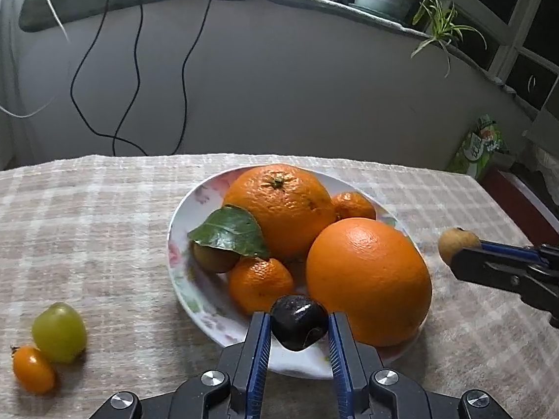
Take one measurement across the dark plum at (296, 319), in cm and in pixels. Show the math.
Real size ~ 2.3 cm
Edge pixels: (280, 298), (315, 343)
Size in pixels = sqrt((315 - 280)**2 + (343 - 298)**2) = 57 px
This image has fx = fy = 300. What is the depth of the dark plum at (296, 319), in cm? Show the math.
Distance = focal length * real size / size in pixels = 300 * 2.3 / 57 = 12.1 cm
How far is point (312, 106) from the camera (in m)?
0.593
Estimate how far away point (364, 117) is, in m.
0.656
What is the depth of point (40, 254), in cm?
16.1
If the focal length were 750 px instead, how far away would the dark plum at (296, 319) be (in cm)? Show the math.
Distance = focal length * real size / size in pixels = 750 * 2.3 / 57 = 30.3 cm
